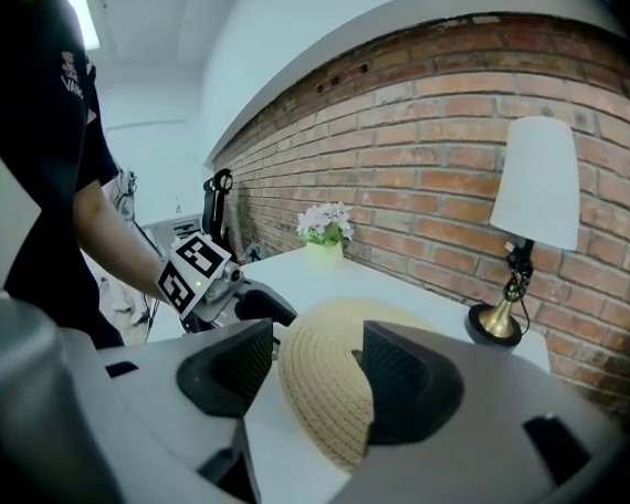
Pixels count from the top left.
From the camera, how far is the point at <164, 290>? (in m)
0.164 metres
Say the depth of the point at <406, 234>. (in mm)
425 millimetres
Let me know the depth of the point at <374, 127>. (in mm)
389 millimetres
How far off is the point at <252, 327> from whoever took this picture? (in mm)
84 millimetres
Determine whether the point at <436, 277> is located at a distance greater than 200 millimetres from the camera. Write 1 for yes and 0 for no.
1
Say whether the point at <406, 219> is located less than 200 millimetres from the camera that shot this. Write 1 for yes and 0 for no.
0
